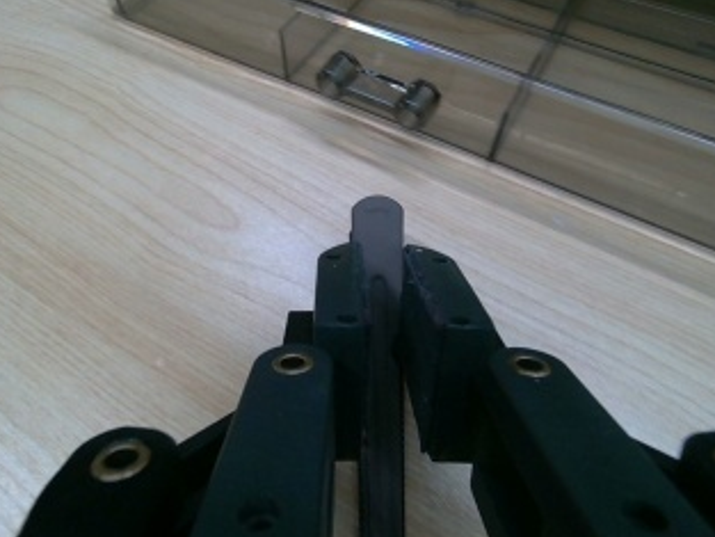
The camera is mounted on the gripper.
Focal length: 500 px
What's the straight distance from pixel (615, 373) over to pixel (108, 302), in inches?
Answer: 4.8
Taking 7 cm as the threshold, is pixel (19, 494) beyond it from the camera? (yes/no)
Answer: yes
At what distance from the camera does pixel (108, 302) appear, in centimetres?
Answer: 12.0
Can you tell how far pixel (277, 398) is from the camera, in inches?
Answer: 2.4
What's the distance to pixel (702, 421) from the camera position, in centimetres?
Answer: 10.9
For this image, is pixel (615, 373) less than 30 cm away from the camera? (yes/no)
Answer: yes
